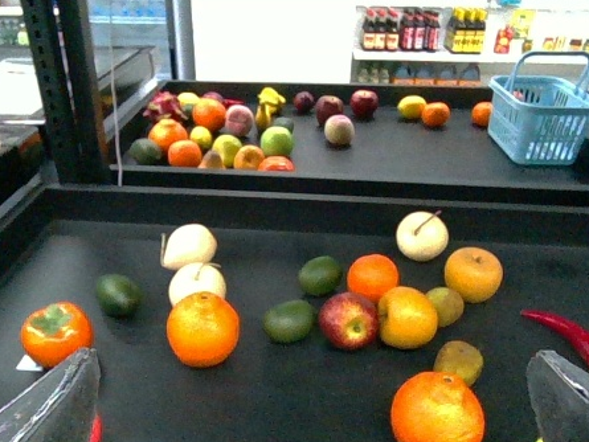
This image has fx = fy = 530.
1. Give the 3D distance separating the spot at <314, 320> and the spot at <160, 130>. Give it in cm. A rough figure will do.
Best guess: 83 cm.
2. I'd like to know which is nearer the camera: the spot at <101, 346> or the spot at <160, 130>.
It looks like the spot at <101, 346> is nearer.
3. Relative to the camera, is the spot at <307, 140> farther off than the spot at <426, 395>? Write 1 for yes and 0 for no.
1
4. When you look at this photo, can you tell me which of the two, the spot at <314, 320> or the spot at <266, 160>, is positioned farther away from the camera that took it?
The spot at <266, 160>, it's more distant.
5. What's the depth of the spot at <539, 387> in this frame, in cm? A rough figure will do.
Maybe 10 cm.
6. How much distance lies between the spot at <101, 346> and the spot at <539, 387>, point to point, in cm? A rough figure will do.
approx 73 cm
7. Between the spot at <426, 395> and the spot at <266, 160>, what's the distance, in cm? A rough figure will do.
Looks like 84 cm.
